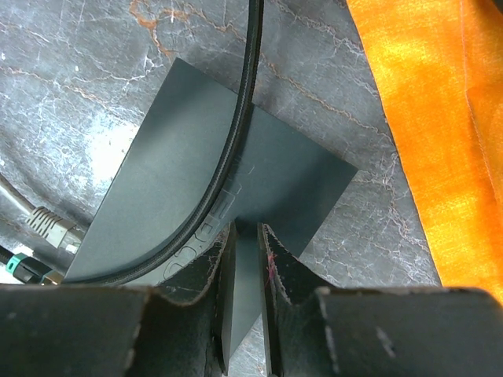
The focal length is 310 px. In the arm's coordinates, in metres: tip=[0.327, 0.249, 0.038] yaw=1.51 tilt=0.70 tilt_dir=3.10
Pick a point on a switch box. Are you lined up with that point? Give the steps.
Switch box: pixel (291, 180)
Where the gripper would land if lowered straight down: (246, 229)
Gap right in the image ≈ 0.021 m
Gap up in the image ≈ 0.025 m
Image right, in the arm's axes = (cos(yaw), sin(yaw)) = (cos(1.51), sin(1.51)) = (0.061, 0.998)
Image up, in the arm's axes = (-sin(yaw), cos(yaw)) = (-0.998, 0.061)
Move = gap right · image right + gap up · image up = 0.021 · (0.061, 0.998) + 0.025 · (-0.998, 0.061) = (-0.024, 0.022) m
New position = tip + move = (0.327, 0.249) + (-0.024, 0.022) = (0.303, 0.271) m
Length of the move = √((-0.024)² + 0.022²) = 0.033 m
Lined up (within 0.02 m)? 0.033 ≥ 0.02, so no
